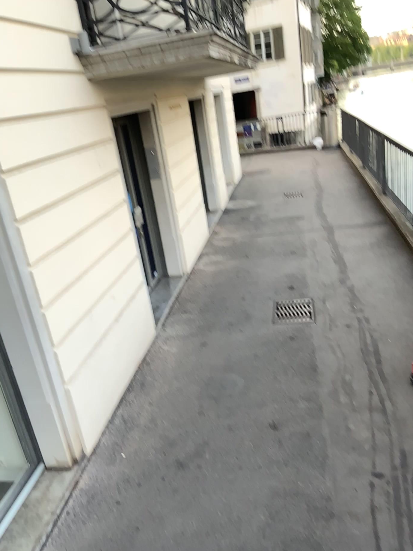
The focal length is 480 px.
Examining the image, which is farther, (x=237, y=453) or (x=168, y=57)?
(x=168, y=57)

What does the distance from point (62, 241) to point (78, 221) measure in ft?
0.98

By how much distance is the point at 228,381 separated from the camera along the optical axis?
3914 millimetres

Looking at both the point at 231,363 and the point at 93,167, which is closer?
the point at 93,167

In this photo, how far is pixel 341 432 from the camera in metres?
3.15

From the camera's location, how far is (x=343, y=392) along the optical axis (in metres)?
3.55

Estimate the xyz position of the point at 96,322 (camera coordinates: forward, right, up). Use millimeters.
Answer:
(3635, -835, -356)

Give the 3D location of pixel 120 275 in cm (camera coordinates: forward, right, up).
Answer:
(420, -75, 0)

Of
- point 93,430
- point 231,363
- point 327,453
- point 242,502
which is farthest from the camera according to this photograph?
point 231,363

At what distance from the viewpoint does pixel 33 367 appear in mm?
2935

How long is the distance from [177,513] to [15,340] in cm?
138

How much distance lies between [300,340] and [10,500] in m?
2.62

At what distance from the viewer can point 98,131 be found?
3.94 m

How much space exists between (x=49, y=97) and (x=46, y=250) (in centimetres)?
102

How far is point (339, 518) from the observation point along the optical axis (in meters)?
2.55

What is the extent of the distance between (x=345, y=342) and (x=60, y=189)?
2.67 m

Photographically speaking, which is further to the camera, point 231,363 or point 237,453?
point 231,363

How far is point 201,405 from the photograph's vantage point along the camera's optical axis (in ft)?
11.9

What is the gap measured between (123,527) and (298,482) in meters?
1.04

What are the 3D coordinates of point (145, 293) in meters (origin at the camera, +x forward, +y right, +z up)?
(4.90, -0.62, -0.18)

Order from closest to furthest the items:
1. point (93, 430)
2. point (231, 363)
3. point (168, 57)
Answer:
point (93, 430)
point (168, 57)
point (231, 363)

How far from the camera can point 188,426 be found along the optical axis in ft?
11.3

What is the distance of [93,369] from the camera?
352 centimetres
